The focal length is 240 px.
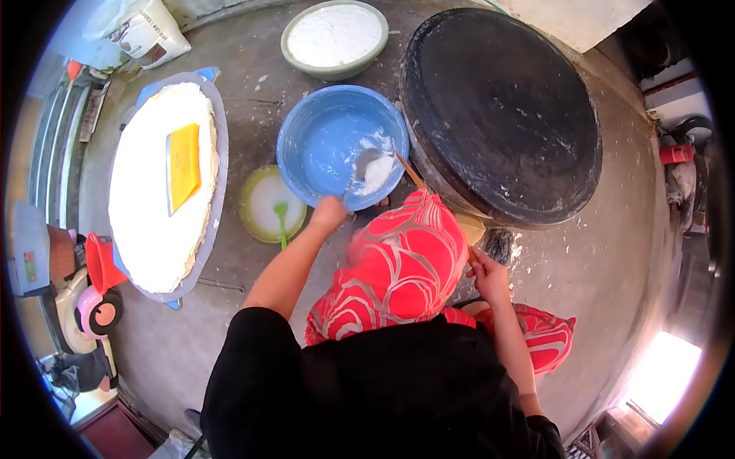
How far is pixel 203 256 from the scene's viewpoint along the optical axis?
382 millimetres

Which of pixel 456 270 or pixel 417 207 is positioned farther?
pixel 417 207

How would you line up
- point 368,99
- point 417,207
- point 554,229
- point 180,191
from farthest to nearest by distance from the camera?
point 554,229 > point 368,99 > point 180,191 > point 417,207

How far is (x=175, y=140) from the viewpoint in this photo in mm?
372

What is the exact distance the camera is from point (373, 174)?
68.0 cm

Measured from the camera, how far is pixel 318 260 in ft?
2.344

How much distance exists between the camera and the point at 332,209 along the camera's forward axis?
18.43 inches

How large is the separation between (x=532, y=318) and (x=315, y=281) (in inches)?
24.12

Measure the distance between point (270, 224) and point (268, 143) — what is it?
0.278 meters

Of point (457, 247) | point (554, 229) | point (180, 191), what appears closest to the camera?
point (457, 247)

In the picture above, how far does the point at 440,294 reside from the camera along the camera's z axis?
29.3 centimetres

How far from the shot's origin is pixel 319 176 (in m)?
0.704

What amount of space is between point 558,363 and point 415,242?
422mm

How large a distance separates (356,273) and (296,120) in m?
0.471

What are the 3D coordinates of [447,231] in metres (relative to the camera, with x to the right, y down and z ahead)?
(0.098, 0.017, 0.272)

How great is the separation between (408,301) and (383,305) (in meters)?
0.036

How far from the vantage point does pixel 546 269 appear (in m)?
0.718

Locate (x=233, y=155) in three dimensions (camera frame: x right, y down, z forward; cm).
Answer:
(-46.0, -21.3, 70.8)

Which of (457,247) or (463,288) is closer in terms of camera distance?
(457,247)

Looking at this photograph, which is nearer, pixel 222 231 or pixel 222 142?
pixel 222 142

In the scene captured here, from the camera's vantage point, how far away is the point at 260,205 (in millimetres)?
684

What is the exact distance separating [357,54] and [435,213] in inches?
21.98

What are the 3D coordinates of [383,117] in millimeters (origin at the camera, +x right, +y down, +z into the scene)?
(51, -287, 637)
